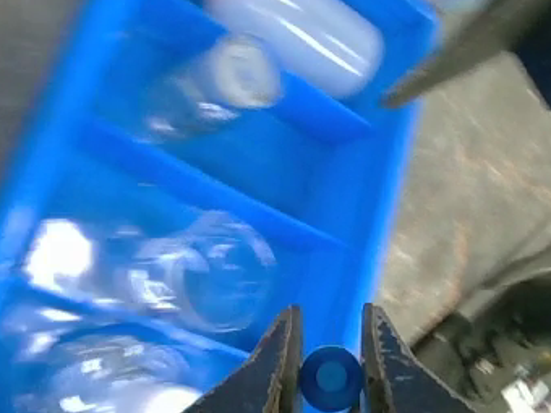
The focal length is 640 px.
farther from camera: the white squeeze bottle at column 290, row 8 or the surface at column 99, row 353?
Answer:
The white squeeze bottle at column 290, row 8 is further away.
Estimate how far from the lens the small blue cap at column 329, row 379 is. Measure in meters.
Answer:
Maybe 0.122 meters.
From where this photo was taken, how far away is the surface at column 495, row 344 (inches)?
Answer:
I'd say 21.0 inches.
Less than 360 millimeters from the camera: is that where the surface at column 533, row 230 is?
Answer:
no
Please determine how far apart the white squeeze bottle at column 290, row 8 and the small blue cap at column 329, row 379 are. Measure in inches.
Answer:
They're about 12.3 inches apart.
